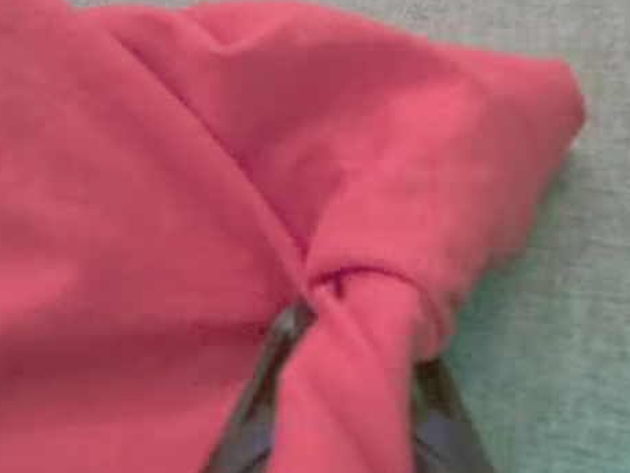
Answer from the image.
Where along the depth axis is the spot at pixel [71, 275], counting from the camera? 92 mm
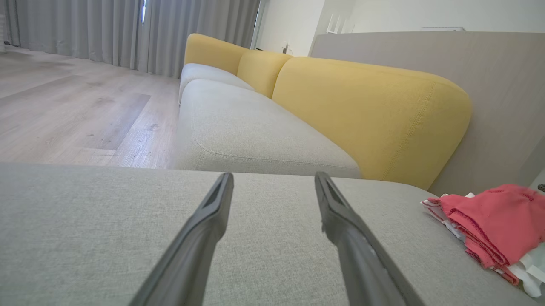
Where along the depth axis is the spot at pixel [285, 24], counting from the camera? 2164 mm
